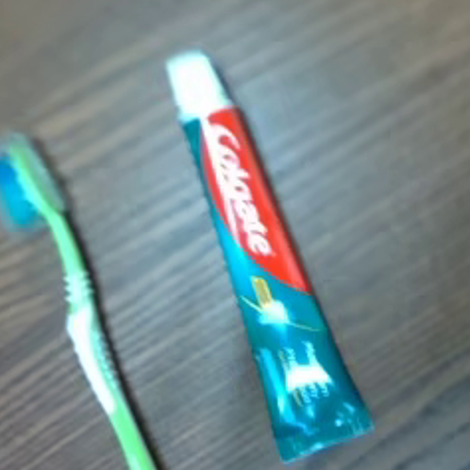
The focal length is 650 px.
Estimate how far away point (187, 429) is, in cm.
23.5
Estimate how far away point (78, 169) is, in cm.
25.3
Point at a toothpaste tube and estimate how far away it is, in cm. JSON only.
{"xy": [318, 413], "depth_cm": 22.2}
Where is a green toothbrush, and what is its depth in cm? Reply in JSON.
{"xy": [28, 201], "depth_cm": 23.9}
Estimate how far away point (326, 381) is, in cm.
22.2
